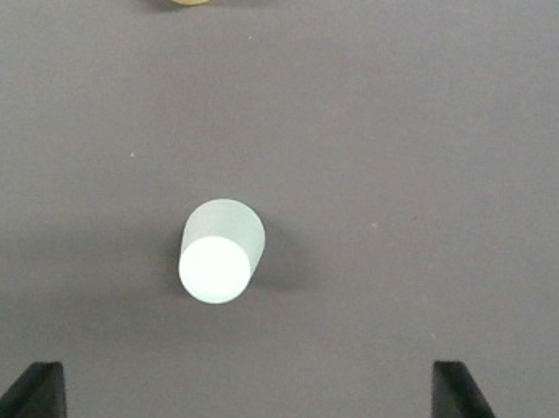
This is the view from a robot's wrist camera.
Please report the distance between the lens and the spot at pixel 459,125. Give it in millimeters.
553
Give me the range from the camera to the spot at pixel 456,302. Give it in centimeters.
59.6
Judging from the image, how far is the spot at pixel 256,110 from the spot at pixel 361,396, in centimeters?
29.6
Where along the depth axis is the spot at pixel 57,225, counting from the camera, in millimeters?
576
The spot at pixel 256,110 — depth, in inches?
21.6
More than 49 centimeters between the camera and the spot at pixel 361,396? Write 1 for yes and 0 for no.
1
